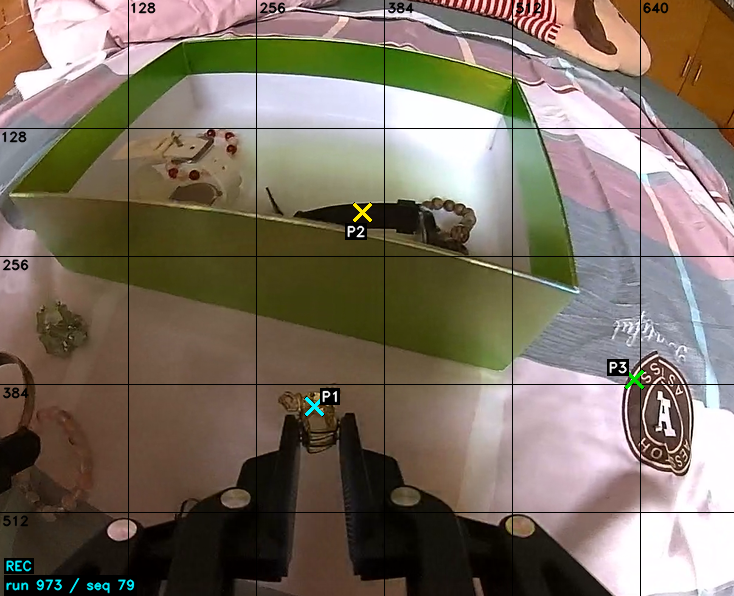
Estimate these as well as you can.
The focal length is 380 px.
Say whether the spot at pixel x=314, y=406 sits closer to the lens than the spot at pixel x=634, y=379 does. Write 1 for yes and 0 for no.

1

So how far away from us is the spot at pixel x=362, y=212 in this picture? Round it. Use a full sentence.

The z-distance from the camera to the spot at pixel x=362, y=212 is 8 in.

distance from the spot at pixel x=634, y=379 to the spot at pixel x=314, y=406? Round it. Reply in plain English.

Straight-line distance, the spot at pixel x=634, y=379 to the spot at pixel x=314, y=406: 8 in.

